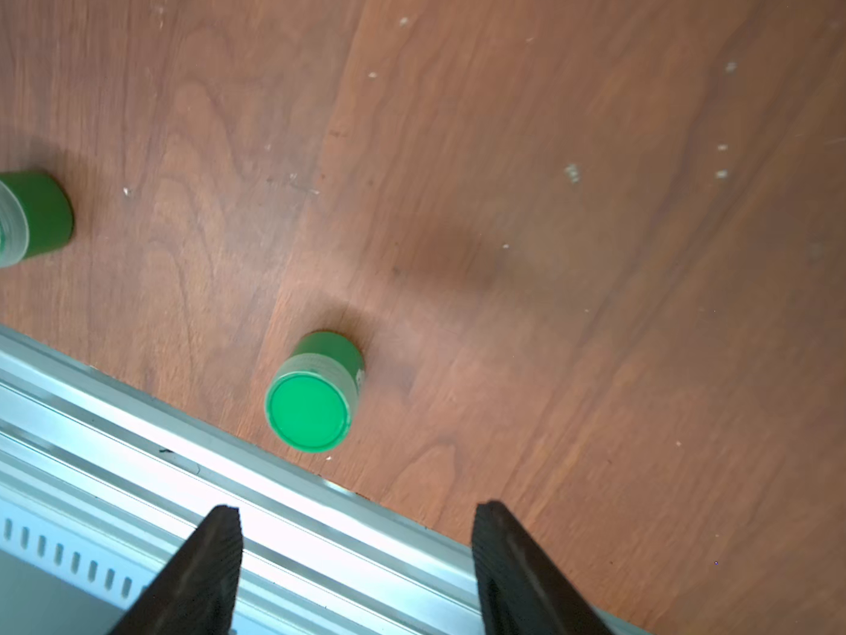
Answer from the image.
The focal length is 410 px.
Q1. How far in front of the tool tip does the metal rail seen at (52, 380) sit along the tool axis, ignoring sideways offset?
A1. about 3.9 in

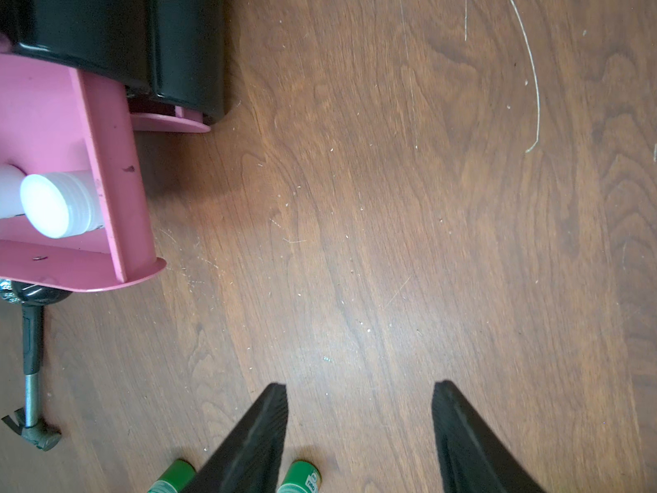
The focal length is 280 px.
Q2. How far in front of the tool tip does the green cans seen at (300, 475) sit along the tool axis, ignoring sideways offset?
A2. about 2.8 in

